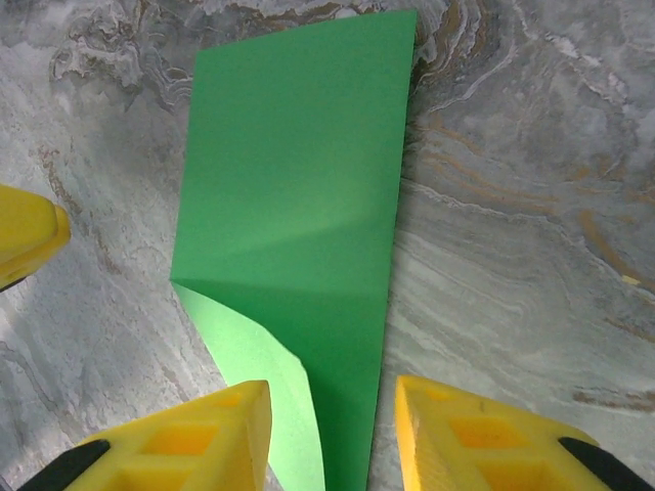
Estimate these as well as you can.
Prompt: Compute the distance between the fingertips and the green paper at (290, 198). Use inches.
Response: 3.1 in

